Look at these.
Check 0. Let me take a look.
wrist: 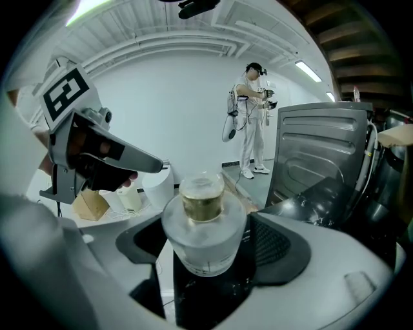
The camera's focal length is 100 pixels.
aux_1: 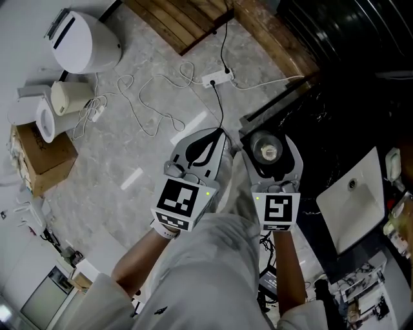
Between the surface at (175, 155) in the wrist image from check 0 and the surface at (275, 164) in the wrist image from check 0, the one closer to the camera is the surface at (275, 164) in the wrist image from check 0.
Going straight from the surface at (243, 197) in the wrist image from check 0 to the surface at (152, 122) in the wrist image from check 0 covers 1.78 m.
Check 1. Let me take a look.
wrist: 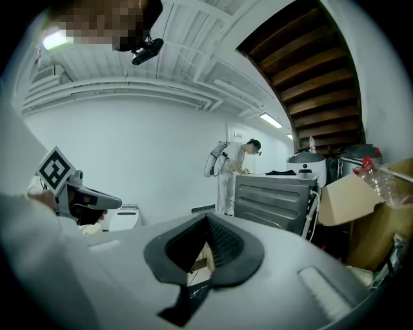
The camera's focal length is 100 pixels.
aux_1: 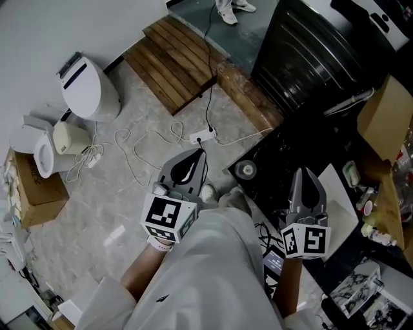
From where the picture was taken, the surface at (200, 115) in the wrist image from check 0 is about 1.57 m away.
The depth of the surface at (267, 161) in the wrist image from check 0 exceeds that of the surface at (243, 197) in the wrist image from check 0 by 0.93 m.
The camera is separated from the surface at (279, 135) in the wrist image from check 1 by 3.95 m.
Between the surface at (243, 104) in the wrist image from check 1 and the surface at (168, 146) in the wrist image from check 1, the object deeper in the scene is the surface at (243, 104) in the wrist image from check 1.
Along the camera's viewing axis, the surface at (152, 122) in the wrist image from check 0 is 1.44 m out.
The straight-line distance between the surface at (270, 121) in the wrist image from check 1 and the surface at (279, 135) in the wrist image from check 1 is 2.18 m.
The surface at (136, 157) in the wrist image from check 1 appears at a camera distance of 1.44 m.
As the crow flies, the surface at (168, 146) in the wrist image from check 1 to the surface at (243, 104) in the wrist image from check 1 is 1.96 m.
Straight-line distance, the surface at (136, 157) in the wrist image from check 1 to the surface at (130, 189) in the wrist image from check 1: 0.55 m.
